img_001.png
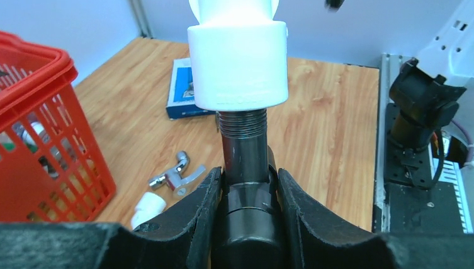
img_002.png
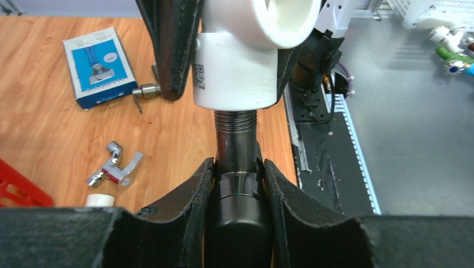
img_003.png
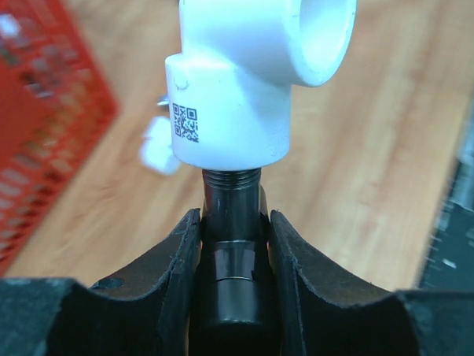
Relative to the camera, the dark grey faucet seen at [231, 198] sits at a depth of 11 centimeters.
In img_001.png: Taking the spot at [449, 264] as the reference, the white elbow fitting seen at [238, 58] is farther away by 6 centimeters.
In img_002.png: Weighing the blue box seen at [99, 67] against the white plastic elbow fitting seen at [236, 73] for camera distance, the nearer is the white plastic elbow fitting.
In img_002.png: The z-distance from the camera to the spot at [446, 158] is 46 centimeters.
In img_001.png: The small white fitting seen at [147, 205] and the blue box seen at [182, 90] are 28 centimeters apart.
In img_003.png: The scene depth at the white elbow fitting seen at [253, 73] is 9 centimeters.
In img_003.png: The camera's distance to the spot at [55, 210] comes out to 41 centimeters.
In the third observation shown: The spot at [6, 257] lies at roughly 38 centimeters from the camera.
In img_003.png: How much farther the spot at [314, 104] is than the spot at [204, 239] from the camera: 30 centimeters.
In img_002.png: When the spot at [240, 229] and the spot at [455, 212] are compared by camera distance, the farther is the spot at [455, 212].
